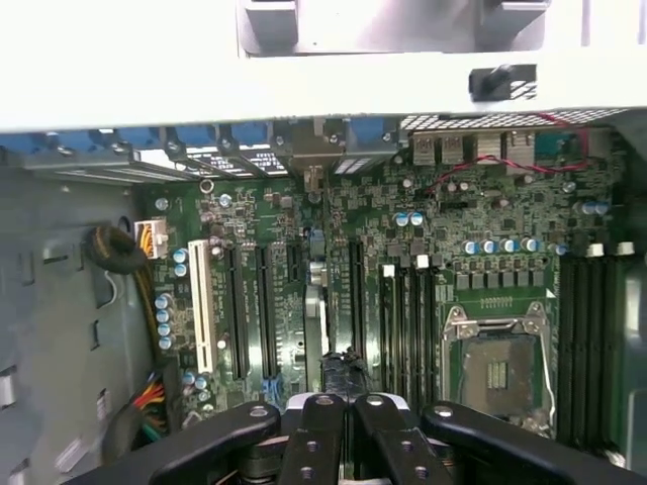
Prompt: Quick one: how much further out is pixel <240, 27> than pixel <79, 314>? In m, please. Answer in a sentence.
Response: Along the optical axis, pixel <240, 27> is offset behind pixel <79, 314> by 0.071 meters.

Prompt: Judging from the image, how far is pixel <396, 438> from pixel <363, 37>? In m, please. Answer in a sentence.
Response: The vector from pixel <396, 438> to pixel <363, 37> has a length of 0.256 meters.

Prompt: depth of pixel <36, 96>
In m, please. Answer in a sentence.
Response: From the lens, pixel <36, 96> is about 0.108 meters away.

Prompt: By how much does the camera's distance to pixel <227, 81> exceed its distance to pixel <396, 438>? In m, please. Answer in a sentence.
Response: Seen from the camera, pixel <227, 81> lies further off than pixel <396, 438> by about 0.023 meters.

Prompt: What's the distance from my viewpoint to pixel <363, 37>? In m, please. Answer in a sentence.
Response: From where the picture was taken, pixel <363, 37> is about 0.266 meters away.

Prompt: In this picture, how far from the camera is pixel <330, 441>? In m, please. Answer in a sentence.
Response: By my estimate, pixel <330, 441> is 0.086 meters from the camera.

